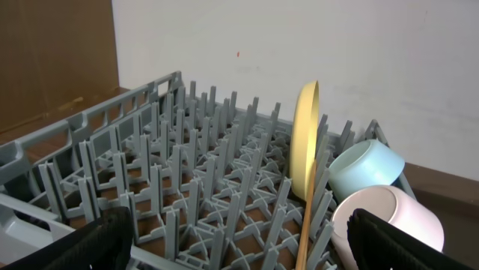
What is the remaining forward travel for the fingers to reach the light blue bowl seen at (368, 166), in metres? A rough figure will do. Answer in a sentence.
Looking down the gripper's axis, the fingertips are behind the light blue bowl seen at (368, 166) by 0.21 m.
Which side of the fingers is the light blue bowl seen at (368, 166) on, and how far over, in metres? A rough figure will do. Answer in a sentence.
The left-right offset of the light blue bowl seen at (368, 166) with respect to the end effector is 0.18 m right.
